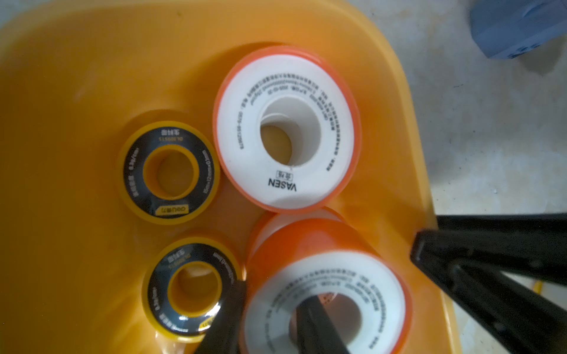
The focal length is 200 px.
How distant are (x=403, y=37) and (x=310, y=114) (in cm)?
14.6

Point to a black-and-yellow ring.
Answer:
[135, 165]

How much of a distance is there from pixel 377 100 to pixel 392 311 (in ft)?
0.277

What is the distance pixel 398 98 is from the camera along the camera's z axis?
87 millimetres

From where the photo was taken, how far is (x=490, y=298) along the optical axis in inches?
2.78

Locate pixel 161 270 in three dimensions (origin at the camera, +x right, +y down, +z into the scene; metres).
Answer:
(-0.060, 0.047, 0.106)

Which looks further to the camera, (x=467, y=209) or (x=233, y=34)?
(x=467, y=209)

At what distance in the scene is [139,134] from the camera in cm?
10.7

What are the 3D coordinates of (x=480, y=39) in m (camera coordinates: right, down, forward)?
(0.188, -0.118, 0.181)

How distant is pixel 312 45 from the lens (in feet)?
0.314

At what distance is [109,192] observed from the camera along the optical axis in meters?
0.111

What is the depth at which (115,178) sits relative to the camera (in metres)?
0.104

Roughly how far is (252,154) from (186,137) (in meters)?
0.048

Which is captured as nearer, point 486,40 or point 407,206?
point 407,206

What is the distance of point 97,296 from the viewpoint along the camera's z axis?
0.321 feet

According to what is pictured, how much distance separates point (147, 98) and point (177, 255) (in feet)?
0.270

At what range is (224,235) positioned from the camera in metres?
0.128

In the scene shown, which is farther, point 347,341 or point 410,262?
point 410,262
